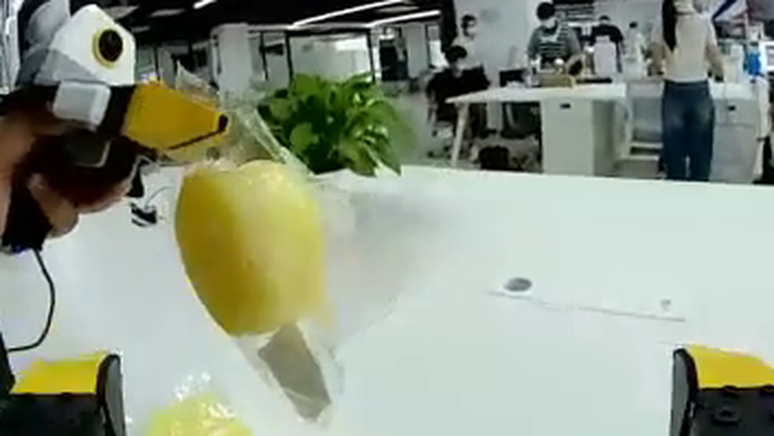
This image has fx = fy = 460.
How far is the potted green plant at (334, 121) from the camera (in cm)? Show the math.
Real span ≈ 17.1 cm
Opposite edges: (334, 82), (334, 171)
Span in the image = 171 - 82 = 89 px
Depth = focal length × real span / span in the image = 460 × 17.1 / 89 = 88.4 cm
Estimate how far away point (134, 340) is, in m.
0.535
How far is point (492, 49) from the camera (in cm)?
564.0
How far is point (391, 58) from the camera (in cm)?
580.9
